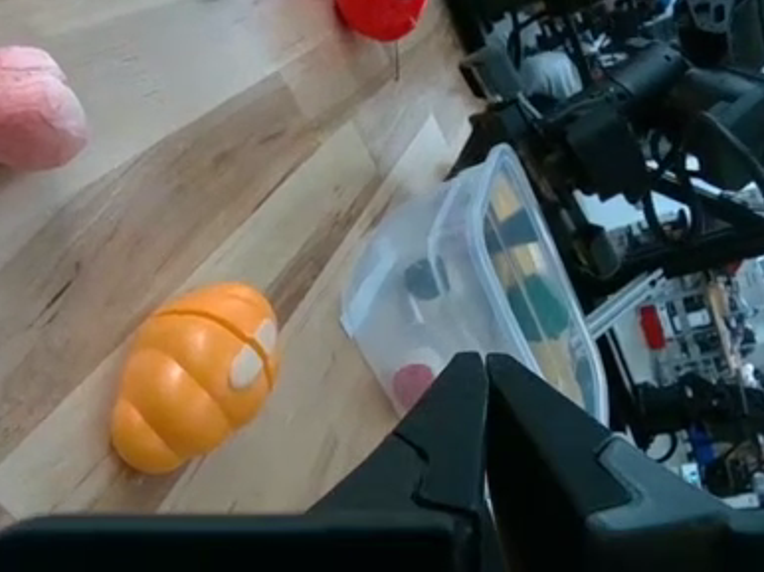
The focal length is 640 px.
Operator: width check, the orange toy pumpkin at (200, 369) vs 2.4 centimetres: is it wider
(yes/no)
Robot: yes
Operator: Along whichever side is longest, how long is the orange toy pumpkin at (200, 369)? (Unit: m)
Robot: 0.061 metres
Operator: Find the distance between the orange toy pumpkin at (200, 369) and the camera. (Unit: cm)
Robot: 18.8 centimetres
